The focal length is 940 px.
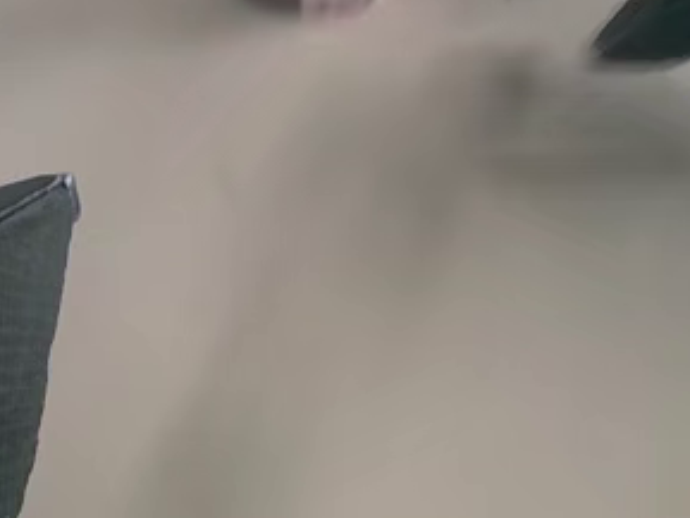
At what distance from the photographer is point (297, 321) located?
0.226 meters

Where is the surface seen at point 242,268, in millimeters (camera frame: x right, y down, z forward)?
(-26, 2, 240)

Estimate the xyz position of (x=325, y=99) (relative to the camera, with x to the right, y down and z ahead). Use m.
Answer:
(-0.006, -0.054, 0.311)

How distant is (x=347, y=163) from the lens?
281 millimetres

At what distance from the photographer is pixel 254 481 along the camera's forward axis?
18.9 cm

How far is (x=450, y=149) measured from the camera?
0.290 meters

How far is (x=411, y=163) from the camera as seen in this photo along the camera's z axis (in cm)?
28.2

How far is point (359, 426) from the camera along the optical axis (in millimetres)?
202

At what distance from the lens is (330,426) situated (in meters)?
0.201

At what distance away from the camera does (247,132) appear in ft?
0.958

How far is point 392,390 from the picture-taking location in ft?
0.691

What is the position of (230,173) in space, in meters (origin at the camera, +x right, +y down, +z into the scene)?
(-0.033, -0.026, 0.273)

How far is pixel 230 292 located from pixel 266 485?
5.9cm
